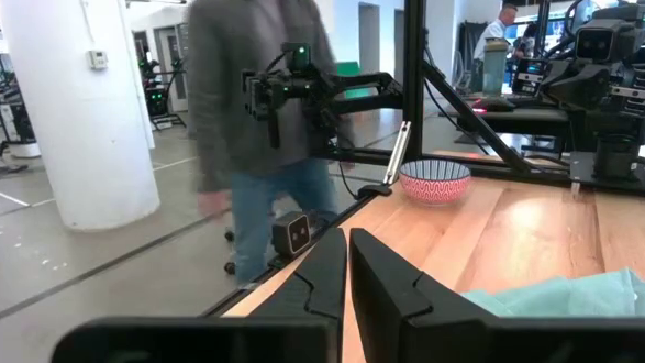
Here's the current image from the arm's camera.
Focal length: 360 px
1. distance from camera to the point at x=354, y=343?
Depth: 12.7in.
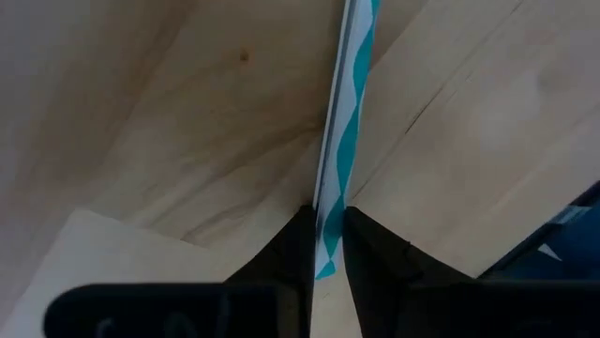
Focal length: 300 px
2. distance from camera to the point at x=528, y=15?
Depth: 3.4in.
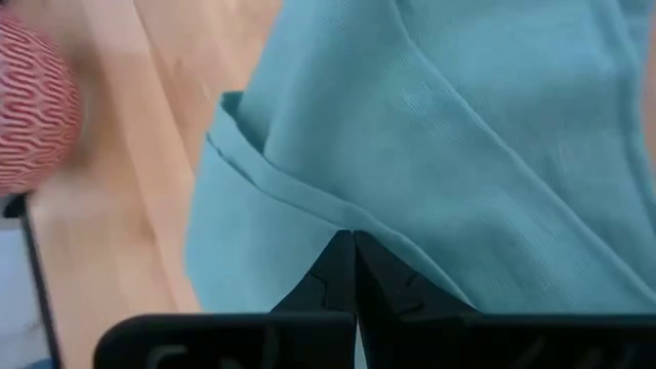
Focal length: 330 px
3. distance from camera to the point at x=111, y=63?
Depth: 8.2in.
